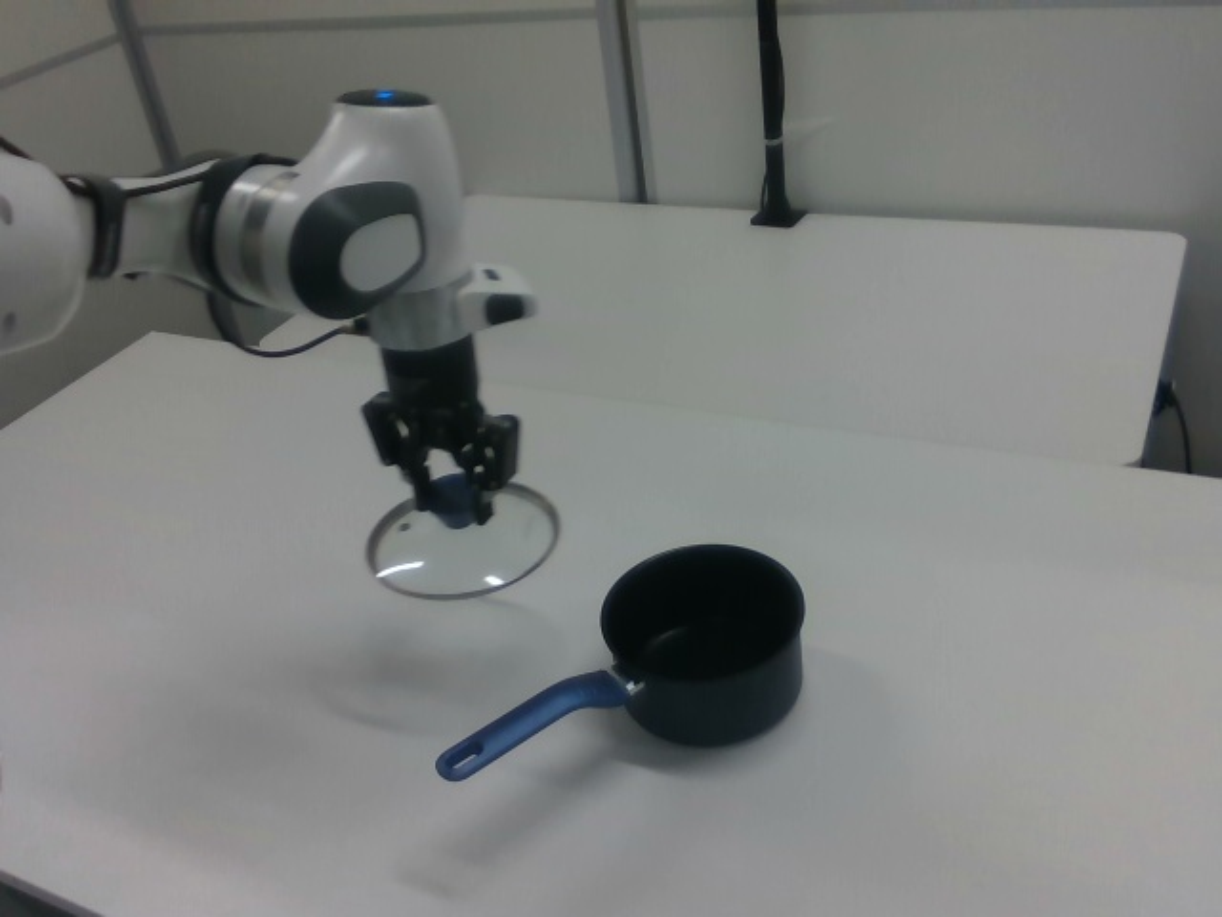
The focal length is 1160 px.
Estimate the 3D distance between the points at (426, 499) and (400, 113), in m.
0.35
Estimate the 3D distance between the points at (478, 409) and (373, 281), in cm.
18.4
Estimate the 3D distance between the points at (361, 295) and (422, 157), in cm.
11.1
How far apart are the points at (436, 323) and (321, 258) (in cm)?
13.3
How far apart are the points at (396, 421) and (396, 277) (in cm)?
22.0
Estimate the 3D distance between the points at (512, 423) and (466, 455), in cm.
4.9
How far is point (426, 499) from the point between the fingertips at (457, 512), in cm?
3.0
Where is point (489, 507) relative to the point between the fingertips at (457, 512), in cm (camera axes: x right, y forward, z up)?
3.1, -3.1, 0.6
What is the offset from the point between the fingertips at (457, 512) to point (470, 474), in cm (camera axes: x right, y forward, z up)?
1.8, -5.0, 3.4
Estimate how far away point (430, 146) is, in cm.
80.6
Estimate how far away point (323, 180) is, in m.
0.76
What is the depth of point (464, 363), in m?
0.90
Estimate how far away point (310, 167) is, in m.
0.77
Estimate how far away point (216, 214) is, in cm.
77.2
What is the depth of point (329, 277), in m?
0.75
